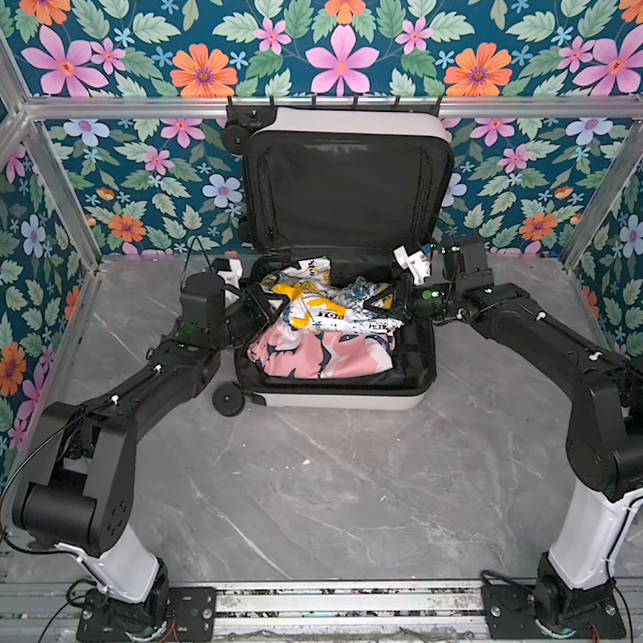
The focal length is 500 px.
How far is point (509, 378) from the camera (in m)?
1.016
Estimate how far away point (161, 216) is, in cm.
116.3
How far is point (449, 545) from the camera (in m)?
0.817
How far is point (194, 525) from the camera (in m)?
0.836
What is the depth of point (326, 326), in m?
0.848
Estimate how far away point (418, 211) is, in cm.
98.4
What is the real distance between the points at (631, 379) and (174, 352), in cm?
54.9
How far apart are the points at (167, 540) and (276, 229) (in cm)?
61.0
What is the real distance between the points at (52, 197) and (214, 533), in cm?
77.1
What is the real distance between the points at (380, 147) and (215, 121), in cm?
33.7
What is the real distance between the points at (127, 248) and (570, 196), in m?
1.052
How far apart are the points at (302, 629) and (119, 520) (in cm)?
40.6
